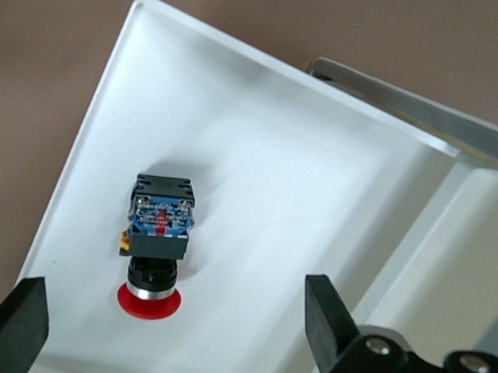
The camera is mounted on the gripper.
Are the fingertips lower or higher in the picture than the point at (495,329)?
Higher
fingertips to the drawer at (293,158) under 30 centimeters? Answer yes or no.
Yes
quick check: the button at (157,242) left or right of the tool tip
Left
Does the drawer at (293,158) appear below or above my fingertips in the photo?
Above
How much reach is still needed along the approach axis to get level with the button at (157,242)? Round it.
8 centimeters
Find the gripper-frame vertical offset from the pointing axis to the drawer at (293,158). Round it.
Up: 3 centimeters
